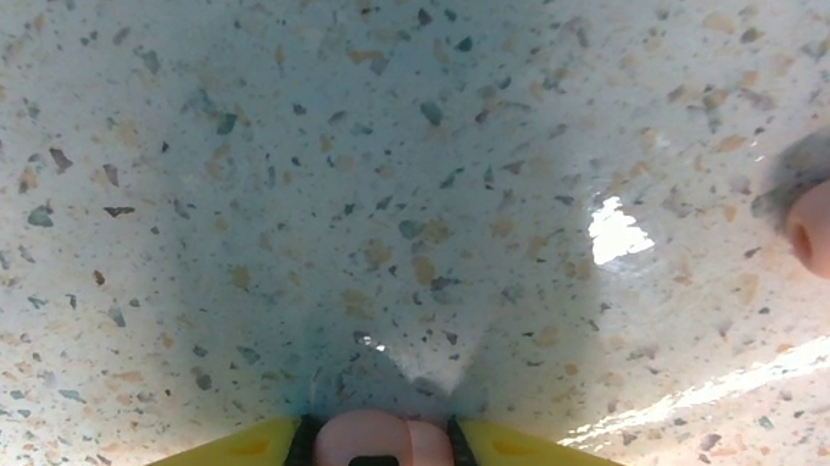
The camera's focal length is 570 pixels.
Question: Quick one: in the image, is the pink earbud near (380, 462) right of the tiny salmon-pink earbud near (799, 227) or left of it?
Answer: Left.

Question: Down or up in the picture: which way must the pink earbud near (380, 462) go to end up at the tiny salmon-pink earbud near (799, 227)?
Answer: Up.

